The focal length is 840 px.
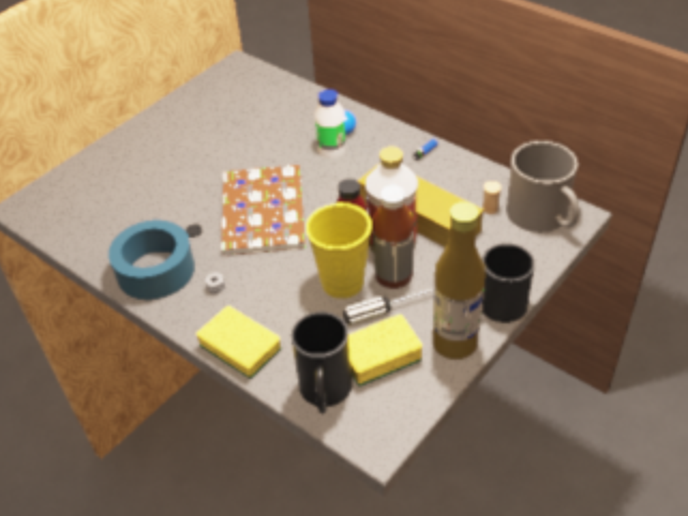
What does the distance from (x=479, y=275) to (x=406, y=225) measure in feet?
0.492

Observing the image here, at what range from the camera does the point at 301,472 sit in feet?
5.842

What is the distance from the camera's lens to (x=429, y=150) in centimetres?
135.8

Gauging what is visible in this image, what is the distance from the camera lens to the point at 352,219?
3.720 feet

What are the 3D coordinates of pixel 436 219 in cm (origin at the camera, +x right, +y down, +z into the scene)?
(13.1, -5.5, 119.3)

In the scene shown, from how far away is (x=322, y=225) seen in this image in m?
1.136

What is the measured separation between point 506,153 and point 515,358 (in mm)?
552

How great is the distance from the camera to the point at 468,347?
1.061m

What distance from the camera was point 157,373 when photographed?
1856 mm

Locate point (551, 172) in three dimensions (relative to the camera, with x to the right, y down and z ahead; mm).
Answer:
(310, -127, 1248)

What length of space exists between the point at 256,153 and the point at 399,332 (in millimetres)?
469

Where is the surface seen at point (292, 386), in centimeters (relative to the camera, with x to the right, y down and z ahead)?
(-6.4, 16.1, 105.9)

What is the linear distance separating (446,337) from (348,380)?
0.134 meters

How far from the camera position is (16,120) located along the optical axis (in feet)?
4.239

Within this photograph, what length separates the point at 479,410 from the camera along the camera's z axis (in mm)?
1863

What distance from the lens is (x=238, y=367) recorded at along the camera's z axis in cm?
106.7
